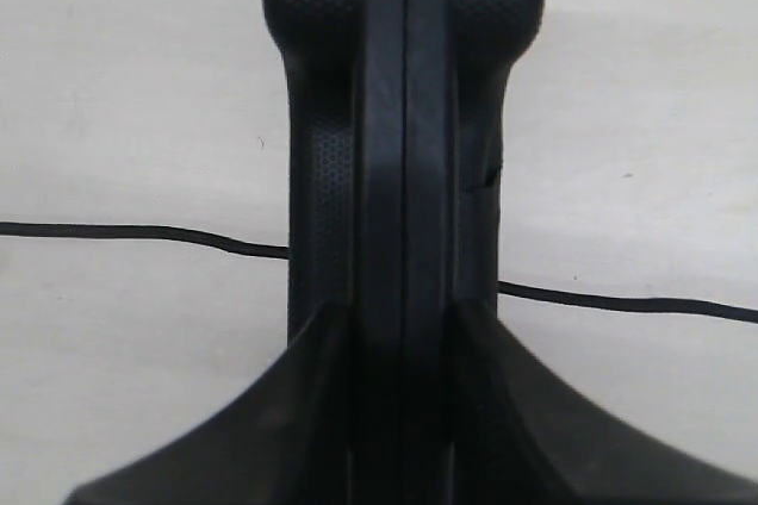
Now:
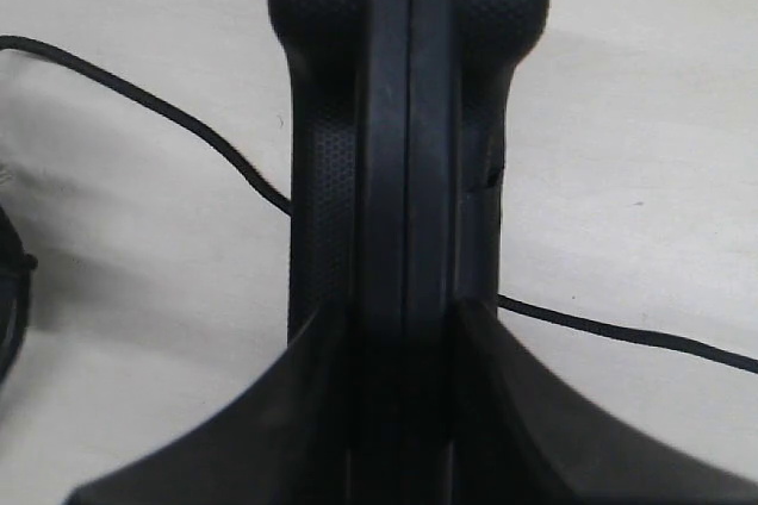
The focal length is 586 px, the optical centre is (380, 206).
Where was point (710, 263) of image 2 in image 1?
[708, 225]
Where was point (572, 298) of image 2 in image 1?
[574, 277]
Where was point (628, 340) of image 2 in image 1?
[635, 310]
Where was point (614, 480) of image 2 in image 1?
on the gripper
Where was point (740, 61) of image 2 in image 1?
[711, 19]
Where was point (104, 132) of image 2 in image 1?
[91, 176]
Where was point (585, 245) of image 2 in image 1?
[580, 224]
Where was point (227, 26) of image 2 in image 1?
[197, 55]
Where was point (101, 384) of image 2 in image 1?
[123, 422]
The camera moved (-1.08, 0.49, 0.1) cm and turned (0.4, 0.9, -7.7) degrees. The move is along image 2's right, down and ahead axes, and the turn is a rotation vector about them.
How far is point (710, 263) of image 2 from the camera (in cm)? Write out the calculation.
In image 1: (708, 225)
Lens distortion: small
Corrected for the turn = (708, 225) rotated by (-0.4, -0.9, 7.7) degrees = (690, 272)
Disparity in x = 690 - 710 = -20 px
Pixels from centre = 690 - 380 = 310 px
Depth = (focal length × move right - pixels from centre × move ahead) / disparity = (586 × (-1.08) - 310 × 0.1) / (-20) = (-632.88 - 31) / (-20) = -663.88 / (-20) = 33.2 cm
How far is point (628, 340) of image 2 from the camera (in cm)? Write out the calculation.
In image 1: (635, 310)
Lens distortion: small
Corrected for the turn = (635, 310) rotated by (-0.4, -0.9, 7.7) degrees = (608, 346)
Disparity in x = 608 - 628 = -20 px
Pixels from centre = 608 - 380 = 228 px
Depth = (focal length × move right - pixels from centre × move ahead) / disparity = (586 × (-1.08) - 228 × 0.1) / (-20) = (-632.88 - 22.8) / (-20) = -655.68 / (-20) = 32.8 cm
